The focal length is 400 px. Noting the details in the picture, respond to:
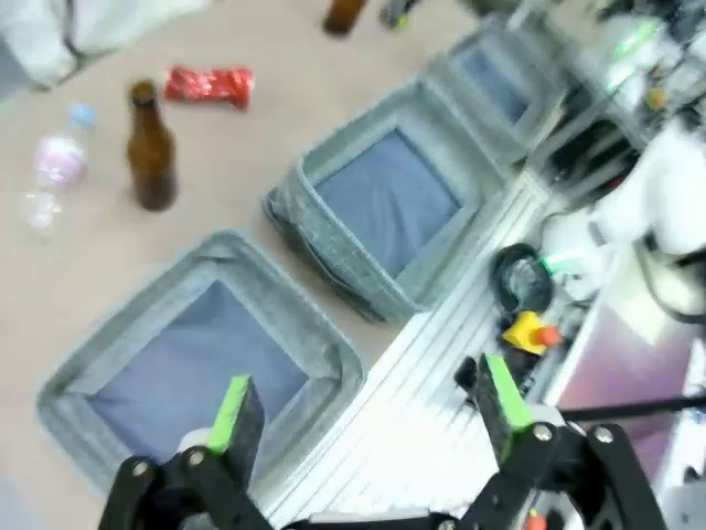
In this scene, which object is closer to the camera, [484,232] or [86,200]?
[86,200]

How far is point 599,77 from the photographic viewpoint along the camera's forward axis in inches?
56.28

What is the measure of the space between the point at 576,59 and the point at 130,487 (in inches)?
79.67

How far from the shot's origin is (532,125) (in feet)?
2.373

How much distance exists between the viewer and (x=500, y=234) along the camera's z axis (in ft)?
2.723

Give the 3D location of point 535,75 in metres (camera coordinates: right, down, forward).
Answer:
(0.396, -0.424, 0.738)

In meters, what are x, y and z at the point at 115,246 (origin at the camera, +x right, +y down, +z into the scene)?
(-0.274, -0.028, 0.405)

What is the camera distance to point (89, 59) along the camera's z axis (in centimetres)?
52.9

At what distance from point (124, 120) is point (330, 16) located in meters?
0.380

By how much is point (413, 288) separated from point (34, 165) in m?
0.526

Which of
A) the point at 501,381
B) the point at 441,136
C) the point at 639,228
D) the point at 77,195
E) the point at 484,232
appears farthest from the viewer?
the point at 639,228

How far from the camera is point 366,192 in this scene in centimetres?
54.1

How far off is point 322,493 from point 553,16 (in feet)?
6.489

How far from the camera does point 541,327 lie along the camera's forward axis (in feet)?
2.363

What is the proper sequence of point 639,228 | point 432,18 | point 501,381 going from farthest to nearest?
point 432,18
point 639,228
point 501,381

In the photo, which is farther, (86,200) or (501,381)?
(86,200)

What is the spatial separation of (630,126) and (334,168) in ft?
5.301

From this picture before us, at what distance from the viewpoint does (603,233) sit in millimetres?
713

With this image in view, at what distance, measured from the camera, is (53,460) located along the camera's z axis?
12.14 inches

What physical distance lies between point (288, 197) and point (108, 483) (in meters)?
0.351

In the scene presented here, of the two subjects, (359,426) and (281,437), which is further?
(359,426)

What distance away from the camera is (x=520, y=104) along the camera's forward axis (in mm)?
756

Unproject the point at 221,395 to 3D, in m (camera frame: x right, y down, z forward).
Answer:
(-0.143, 0.135, 0.404)
